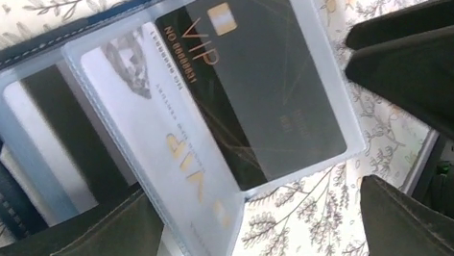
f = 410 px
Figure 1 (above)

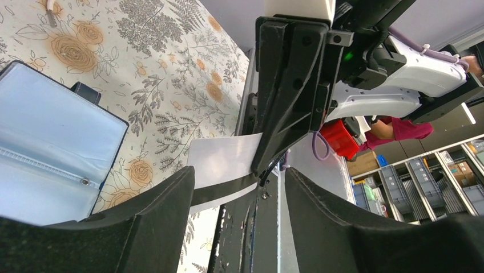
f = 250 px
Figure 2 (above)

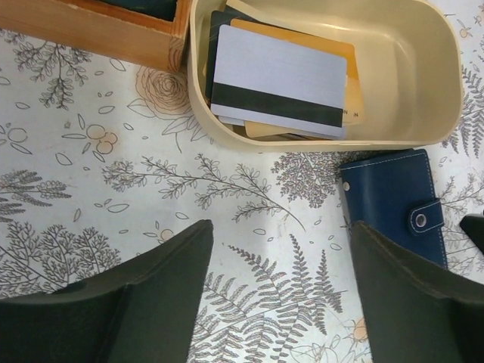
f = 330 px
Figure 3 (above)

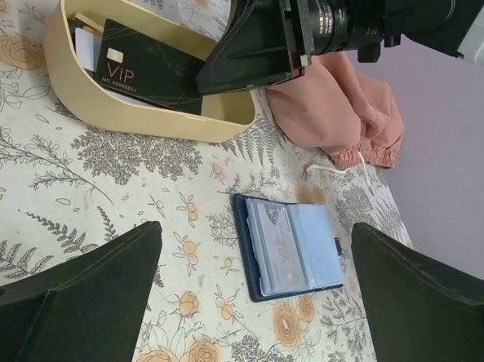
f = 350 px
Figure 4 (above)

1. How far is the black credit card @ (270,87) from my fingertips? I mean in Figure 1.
4.0 cm
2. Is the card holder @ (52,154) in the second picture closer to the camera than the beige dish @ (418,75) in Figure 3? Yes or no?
yes
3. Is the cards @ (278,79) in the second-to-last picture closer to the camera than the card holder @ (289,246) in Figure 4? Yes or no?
yes
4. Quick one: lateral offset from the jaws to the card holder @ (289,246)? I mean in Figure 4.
right 3.0 cm
